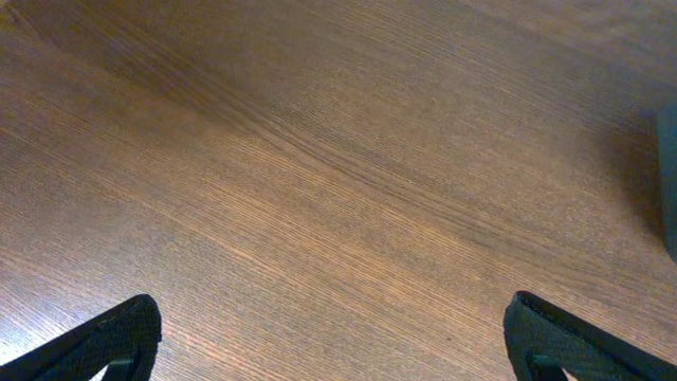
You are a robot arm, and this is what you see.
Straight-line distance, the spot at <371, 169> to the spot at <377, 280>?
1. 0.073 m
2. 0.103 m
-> 2
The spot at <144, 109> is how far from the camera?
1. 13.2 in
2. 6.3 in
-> 1
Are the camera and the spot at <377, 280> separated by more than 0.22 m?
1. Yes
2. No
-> 1
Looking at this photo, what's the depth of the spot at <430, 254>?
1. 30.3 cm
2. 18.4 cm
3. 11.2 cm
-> 1
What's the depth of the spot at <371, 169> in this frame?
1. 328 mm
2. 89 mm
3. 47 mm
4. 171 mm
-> 1
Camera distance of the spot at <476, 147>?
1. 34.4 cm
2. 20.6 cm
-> 1
